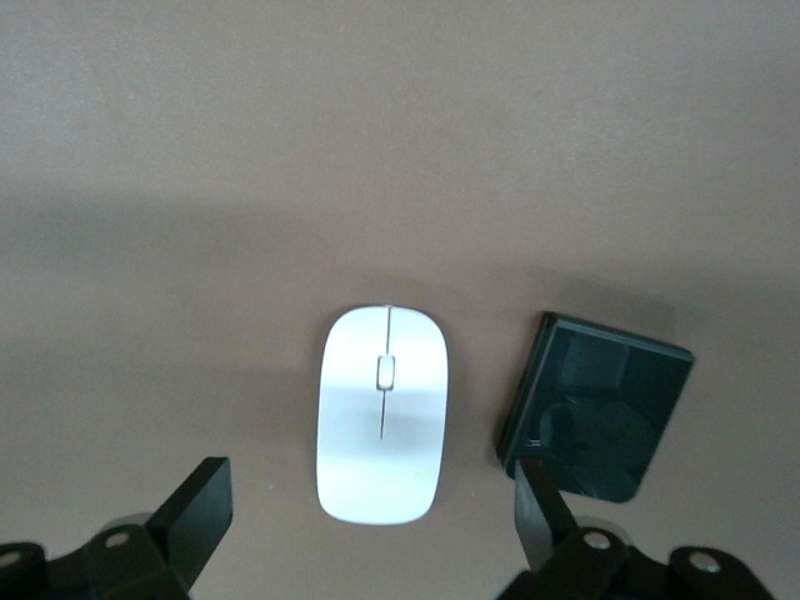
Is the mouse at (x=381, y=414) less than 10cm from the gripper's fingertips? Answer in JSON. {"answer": true}
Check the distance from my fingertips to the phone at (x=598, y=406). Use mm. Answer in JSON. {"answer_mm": 115}
